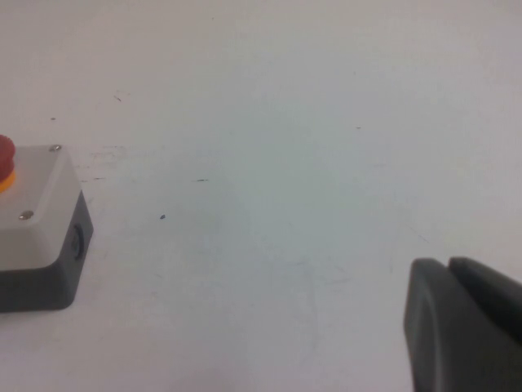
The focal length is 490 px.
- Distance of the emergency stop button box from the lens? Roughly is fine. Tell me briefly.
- That's 251 mm.
